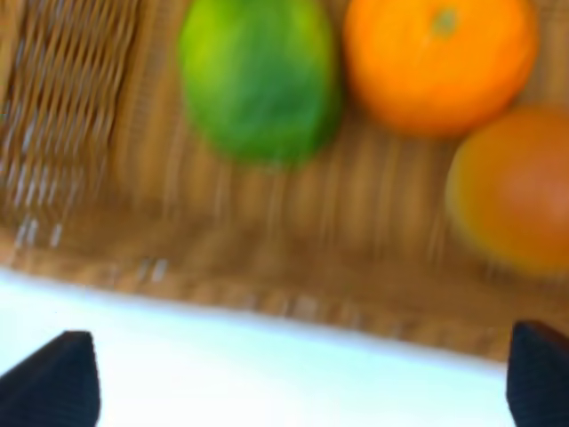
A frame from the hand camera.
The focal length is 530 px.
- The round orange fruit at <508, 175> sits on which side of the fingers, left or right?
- The answer is right.
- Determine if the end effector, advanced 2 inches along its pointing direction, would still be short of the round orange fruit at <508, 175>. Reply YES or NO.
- YES
